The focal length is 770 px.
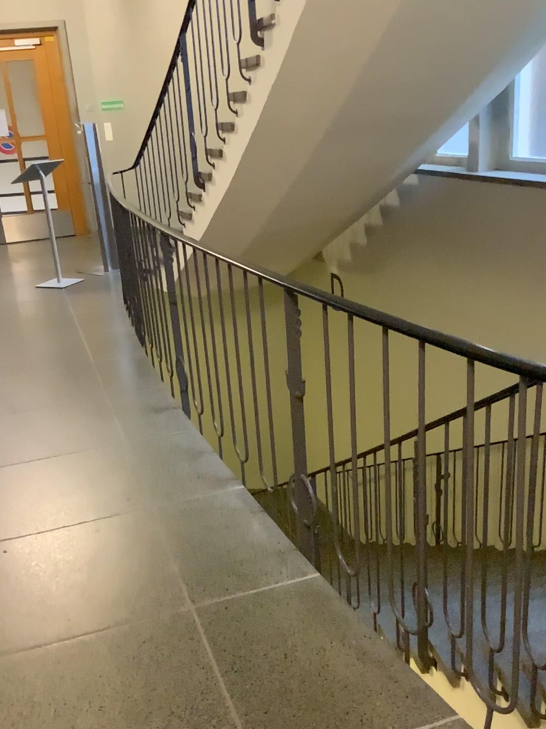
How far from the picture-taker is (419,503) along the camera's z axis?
245 cm

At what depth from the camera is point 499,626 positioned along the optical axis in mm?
2179

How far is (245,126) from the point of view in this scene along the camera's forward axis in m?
4.55

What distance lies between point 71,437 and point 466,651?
2114 mm

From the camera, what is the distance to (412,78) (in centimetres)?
405

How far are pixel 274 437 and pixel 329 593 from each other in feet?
1.95

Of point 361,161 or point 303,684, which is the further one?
point 361,161

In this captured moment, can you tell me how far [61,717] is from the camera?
1881mm

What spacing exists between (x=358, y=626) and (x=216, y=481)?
108cm

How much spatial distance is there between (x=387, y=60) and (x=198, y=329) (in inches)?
67.2

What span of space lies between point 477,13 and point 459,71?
470 mm

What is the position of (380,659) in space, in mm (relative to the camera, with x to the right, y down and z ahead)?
(281, 774, 2011)

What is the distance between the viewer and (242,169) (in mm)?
4985

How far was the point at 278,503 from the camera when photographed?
9.34 ft

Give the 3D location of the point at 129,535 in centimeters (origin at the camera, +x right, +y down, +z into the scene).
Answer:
(-51, 61, 272)

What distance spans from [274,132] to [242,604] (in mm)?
3072

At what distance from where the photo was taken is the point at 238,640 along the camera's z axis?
2.13m

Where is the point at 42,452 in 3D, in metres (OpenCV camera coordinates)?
(-1.05, 0.40, 3.46)

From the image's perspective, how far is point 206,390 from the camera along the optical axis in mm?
3281
